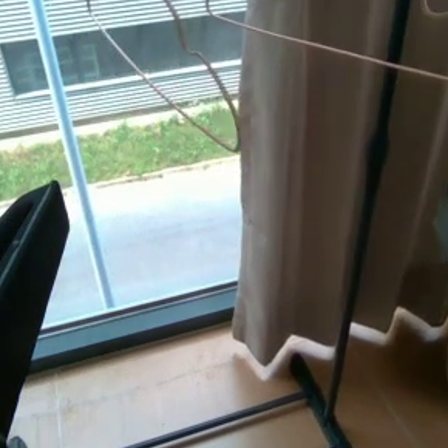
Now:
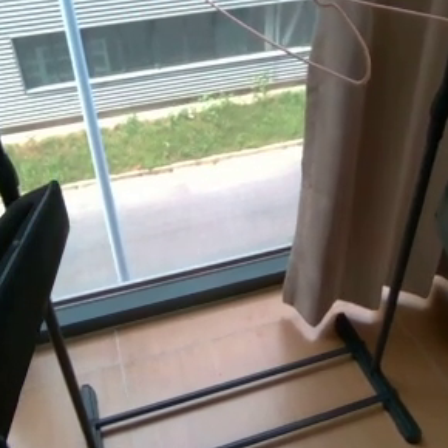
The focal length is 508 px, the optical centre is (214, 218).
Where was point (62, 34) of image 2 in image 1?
[37, 42]
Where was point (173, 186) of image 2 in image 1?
[164, 192]
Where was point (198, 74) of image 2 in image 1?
[189, 79]
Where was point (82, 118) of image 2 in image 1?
[61, 125]
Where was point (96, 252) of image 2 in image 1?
[84, 263]
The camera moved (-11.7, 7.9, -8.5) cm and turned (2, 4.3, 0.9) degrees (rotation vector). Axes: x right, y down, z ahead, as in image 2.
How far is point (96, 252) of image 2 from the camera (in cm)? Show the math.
In image 1: (84, 263)
Lens distortion: small
Corrected for the turn = (84, 263) rotated by (-2, -4.3, -0.9) degrees = (43, 285)
Parallax in x = 43 - 96 = -53 px
Pixels from centre = 43 - 214 = -171 px
Depth = (focal length * move right - pixels from centre * move ahead) / parallax = (508 * (-11.7) - (-171) * (-8.5)) / (-53) = (-5943.6 - 1453.5) / (-53) = -7397.1 / (-53) = 139.6 cm
